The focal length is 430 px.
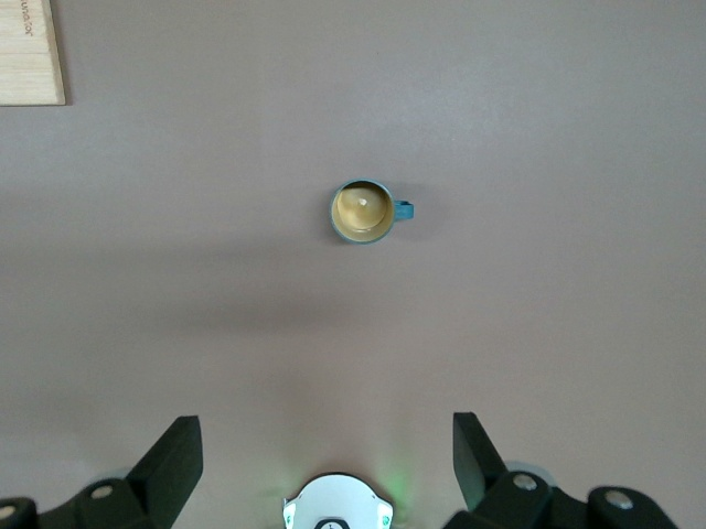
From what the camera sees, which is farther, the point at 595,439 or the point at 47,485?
the point at 47,485

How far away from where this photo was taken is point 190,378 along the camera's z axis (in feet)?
2.26

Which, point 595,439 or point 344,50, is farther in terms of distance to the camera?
point 595,439

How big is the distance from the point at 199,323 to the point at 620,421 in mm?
690

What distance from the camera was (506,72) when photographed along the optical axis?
1.877 feet

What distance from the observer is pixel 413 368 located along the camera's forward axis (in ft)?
2.20

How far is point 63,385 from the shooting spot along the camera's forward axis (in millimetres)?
698

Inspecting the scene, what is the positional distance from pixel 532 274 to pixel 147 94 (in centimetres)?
61.1

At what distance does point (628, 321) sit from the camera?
0.64m

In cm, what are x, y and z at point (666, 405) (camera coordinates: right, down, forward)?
(49.4, 22.1, 67.2)

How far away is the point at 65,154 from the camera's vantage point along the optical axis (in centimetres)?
61.5

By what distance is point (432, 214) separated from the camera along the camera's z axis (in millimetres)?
618

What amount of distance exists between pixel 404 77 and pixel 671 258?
46.8cm

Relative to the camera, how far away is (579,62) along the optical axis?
56.6 centimetres

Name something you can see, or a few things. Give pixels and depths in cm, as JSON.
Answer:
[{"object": "cup", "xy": [362, 211], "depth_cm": 61.7}]

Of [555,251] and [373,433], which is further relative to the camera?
[373,433]

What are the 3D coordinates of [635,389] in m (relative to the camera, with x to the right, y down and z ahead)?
(0.443, 0.195, 0.668)

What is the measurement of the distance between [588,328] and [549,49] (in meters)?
0.41
